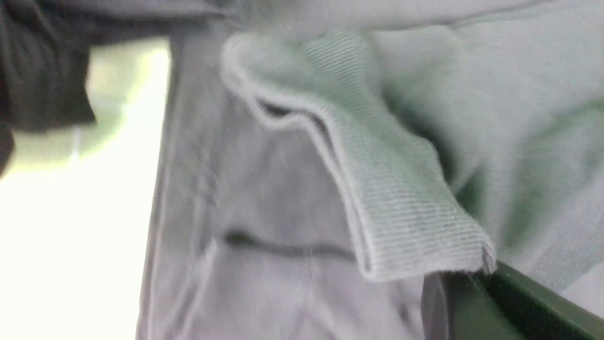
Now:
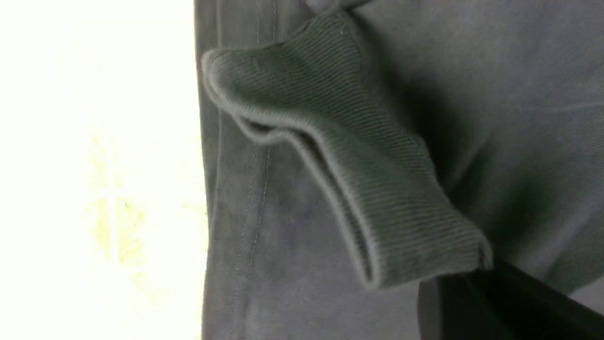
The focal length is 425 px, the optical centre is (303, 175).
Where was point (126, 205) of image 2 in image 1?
out of view
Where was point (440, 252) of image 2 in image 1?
moved
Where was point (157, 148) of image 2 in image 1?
out of view
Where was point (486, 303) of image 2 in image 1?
on the gripper
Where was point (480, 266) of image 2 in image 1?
on the gripper
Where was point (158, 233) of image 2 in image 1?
out of view
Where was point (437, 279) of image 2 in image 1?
on the gripper
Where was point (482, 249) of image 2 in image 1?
on the gripper
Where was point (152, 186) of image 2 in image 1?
out of view
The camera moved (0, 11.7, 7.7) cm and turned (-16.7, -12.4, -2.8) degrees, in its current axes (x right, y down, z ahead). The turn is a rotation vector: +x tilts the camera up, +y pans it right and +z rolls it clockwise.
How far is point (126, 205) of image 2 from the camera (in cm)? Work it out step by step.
Same point in image 1: out of view, so can't triangulate
Depth ≈ 18.8 cm
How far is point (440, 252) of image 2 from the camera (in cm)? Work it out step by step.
Same point in image 1: it moved, so can't triangulate
Depth ≈ 10.1 cm
